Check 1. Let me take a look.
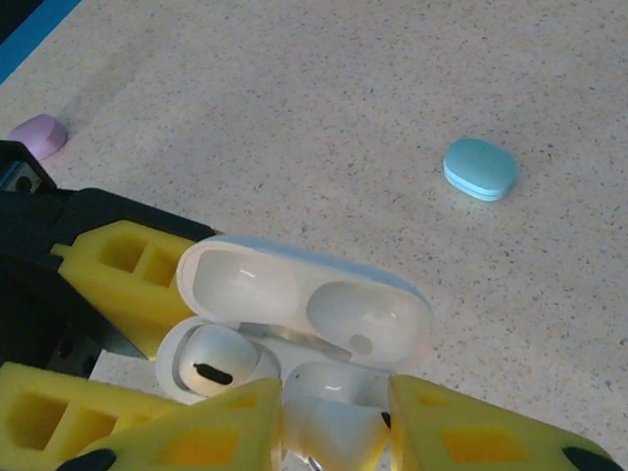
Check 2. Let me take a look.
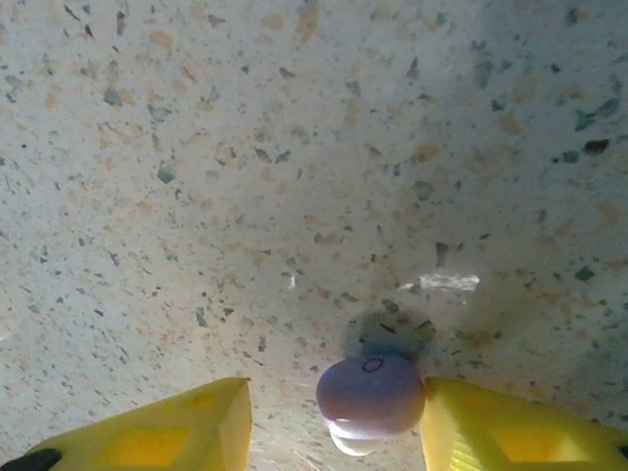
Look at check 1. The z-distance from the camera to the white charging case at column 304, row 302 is 10.2 centimetres.
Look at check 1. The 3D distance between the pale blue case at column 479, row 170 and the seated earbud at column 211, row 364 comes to 31.3 centimetres.
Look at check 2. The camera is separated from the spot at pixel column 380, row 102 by 6.9 centimetres.
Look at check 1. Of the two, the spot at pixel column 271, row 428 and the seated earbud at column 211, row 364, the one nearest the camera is the spot at pixel column 271, row 428.
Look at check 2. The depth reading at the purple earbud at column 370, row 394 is 8.3 centimetres.
